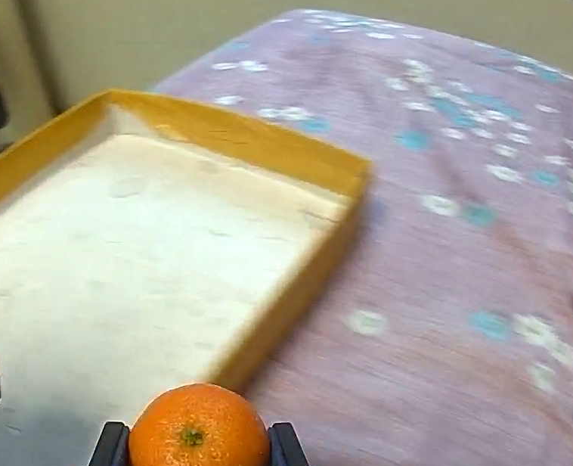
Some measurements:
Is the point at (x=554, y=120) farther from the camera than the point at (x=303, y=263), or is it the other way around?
I'd go with the point at (x=554, y=120).
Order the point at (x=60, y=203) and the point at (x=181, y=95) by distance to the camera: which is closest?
The point at (x=60, y=203) is closer to the camera.
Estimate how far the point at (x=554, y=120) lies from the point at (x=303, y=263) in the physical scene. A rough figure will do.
39 centimeters or so.
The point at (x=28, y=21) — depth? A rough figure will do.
Roughly 166 centimeters.
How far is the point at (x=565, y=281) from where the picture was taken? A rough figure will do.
It's about 26 centimeters away.
